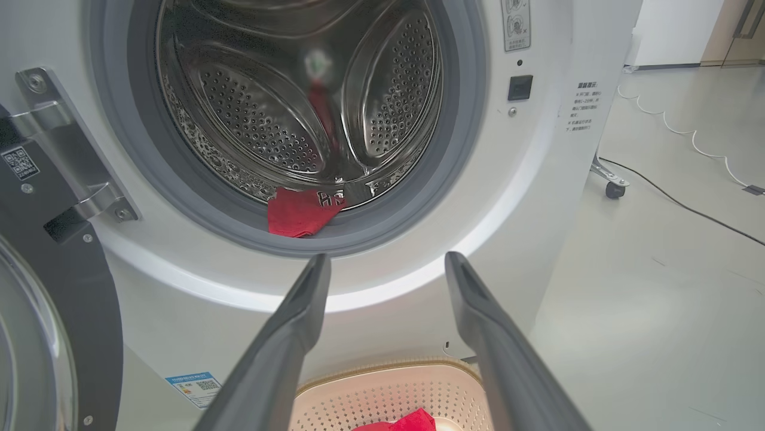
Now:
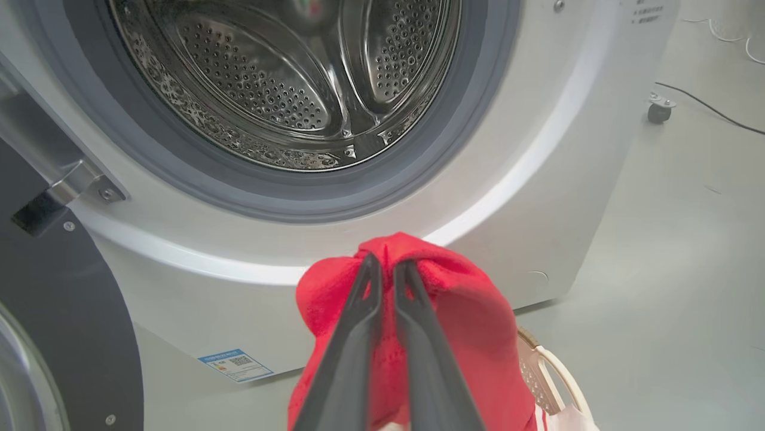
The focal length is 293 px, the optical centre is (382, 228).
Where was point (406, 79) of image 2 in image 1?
[396, 139]
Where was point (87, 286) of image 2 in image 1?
[93, 293]
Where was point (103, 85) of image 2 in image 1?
[144, 126]
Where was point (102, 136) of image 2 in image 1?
[132, 165]
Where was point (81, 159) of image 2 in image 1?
[108, 181]
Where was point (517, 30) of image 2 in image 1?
[480, 126]
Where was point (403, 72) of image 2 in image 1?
[393, 133]
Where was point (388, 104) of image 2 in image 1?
[378, 159]
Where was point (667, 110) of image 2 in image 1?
[621, 188]
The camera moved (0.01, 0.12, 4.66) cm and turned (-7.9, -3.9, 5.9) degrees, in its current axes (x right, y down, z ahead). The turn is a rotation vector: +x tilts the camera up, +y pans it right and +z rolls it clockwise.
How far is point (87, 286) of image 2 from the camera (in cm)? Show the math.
Same point in image 1: (93, 293)
Lens distortion: too large to triangulate
Depth by eye ~ 20.4 cm
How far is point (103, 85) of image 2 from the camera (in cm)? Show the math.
Same point in image 1: (144, 126)
Lens distortion: too large to triangulate
Depth by eye ~ 19.1 cm
